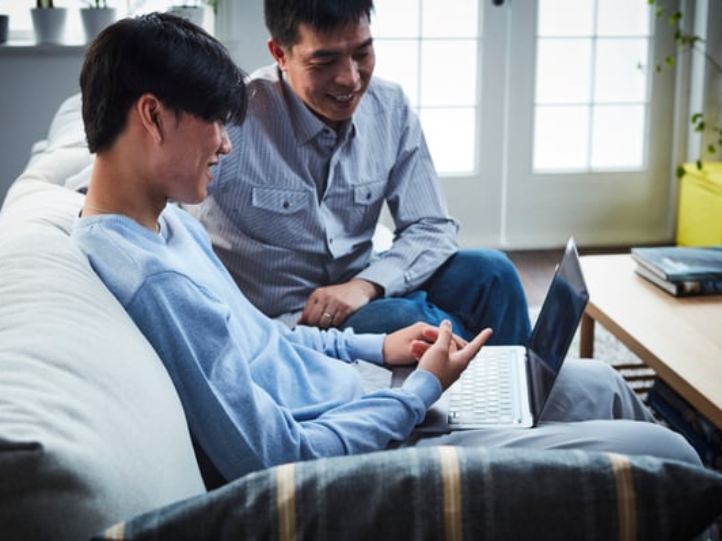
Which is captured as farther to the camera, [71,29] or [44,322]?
[71,29]

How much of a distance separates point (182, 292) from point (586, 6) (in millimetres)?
3375

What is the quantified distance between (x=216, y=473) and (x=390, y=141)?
116 centimetres

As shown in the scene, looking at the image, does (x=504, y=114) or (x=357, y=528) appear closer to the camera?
(x=357, y=528)

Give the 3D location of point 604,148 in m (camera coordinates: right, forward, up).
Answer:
(1.03, 4.36, 0.51)

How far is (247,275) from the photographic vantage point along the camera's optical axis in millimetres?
2131

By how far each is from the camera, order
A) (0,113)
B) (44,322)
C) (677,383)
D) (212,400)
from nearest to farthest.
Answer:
(44,322), (212,400), (677,383), (0,113)

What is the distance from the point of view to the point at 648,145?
4.38m

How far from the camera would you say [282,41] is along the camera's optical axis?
2.06m

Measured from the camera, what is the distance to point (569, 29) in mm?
4209

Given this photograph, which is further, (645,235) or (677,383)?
(645,235)

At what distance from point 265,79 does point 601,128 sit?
2.50 metres

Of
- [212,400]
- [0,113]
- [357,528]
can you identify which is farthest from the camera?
[0,113]

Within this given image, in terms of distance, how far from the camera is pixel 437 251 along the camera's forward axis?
2216mm

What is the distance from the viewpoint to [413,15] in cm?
411

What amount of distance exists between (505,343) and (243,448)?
105 cm

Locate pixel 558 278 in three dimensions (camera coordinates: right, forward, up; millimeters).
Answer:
(331, 1737, -14)

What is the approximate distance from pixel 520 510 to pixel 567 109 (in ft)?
12.2

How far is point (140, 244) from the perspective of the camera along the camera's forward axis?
1.25 metres

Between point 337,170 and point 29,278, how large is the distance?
1137 millimetres

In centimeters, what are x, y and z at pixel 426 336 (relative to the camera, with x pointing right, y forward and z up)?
(11, 166, -11)

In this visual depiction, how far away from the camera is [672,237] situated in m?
4.48

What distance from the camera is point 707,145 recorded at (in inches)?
167
